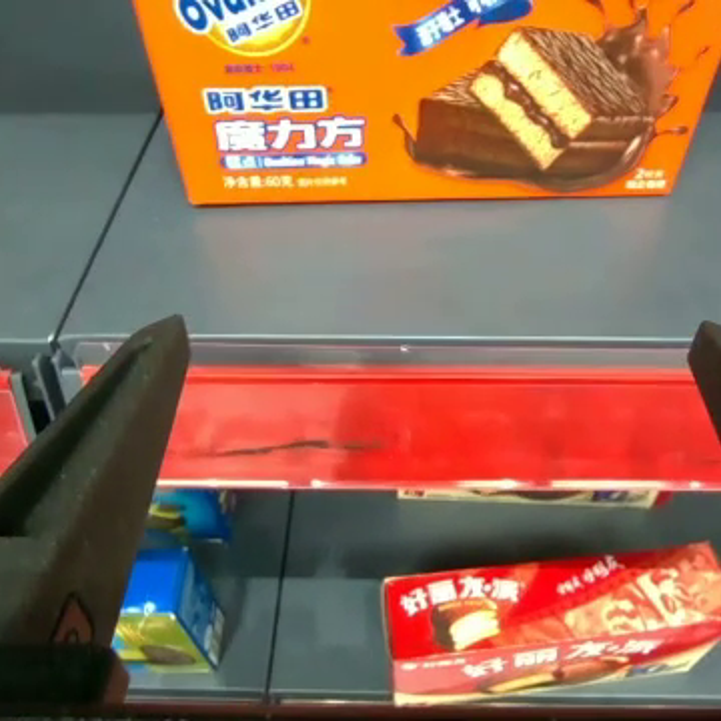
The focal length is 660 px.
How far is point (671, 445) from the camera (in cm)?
20.1
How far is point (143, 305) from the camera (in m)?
0.204
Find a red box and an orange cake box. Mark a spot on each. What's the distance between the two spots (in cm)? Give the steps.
Red box: pixel (505, 629), depth ≈ 43.5 cm
Orange cake box: pixel (397, 99), depth ≈ 20.8 cm
Difference across the image ≈ 27.3 cm
Depth difference = 43.5 − 20.8 = 22.7 cm
Distance = √(difference across the image² + depth difference²) = √(27.3² + 22.7²) = 35.5 cm
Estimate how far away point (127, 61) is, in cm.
30.0
